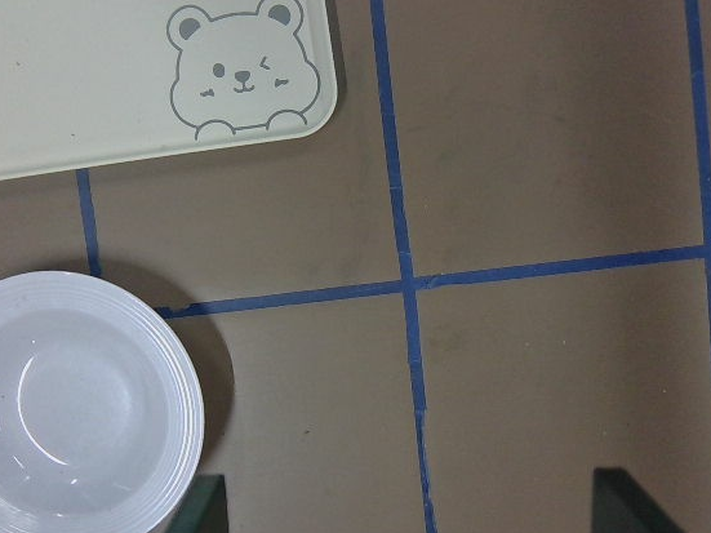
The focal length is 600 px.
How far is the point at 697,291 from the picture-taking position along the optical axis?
469mm

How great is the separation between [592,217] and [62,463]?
46.9 centimetres

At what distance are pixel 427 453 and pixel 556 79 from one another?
0.31 m

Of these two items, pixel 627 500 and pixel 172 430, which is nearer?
pixel 627 500

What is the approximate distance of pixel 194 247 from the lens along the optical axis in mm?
478

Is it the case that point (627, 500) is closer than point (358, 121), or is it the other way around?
point (627, 500)

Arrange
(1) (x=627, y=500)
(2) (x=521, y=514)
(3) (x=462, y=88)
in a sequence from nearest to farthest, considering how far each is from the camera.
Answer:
(1) (x=627, y=500) → (3) (x=462, y=88) → (2) (x=521, y=514)

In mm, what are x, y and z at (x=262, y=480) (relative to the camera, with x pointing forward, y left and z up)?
(494, 76, -176)

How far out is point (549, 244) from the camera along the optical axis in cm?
46.9

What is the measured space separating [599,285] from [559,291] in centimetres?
3.1

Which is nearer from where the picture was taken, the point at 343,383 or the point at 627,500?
the point at 627,500

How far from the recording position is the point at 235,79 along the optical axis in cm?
46.2

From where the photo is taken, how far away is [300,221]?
47.3 cm

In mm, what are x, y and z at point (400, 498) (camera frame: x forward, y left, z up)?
(492, -37, -191)

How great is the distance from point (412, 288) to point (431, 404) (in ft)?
0.32

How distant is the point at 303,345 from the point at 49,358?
20.3 cm

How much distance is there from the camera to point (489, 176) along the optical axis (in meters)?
0.47

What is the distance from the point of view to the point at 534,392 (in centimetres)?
48.1

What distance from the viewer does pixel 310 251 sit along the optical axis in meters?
0.47

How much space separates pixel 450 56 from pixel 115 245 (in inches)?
11.87

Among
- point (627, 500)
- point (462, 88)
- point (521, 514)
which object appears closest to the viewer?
point (627, 500)

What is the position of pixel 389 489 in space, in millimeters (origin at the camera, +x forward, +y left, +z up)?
(492, -28, -183)

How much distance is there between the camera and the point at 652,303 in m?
0.47
